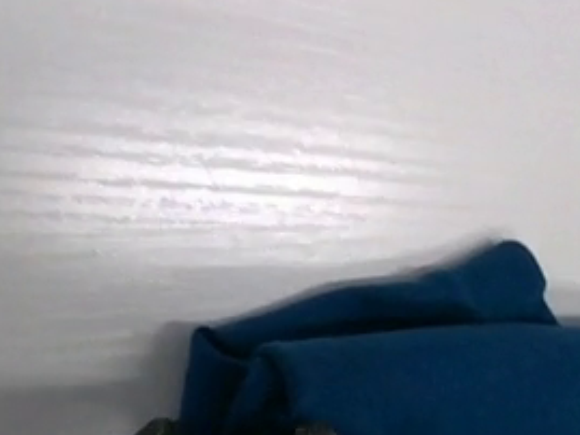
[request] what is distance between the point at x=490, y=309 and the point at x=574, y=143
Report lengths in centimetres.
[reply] Estimated: 4.9 cm.
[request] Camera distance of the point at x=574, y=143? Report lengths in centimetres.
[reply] 21.3 cm or so.
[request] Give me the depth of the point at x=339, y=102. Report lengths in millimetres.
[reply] Roughly 179 mm.
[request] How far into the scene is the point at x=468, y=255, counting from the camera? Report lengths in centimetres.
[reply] The point at x=468, y=255 sits about 19.8 cm away.
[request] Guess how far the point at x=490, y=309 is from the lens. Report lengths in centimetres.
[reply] Somewhere near 19.4 cm.
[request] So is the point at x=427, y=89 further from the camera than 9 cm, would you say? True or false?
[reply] True
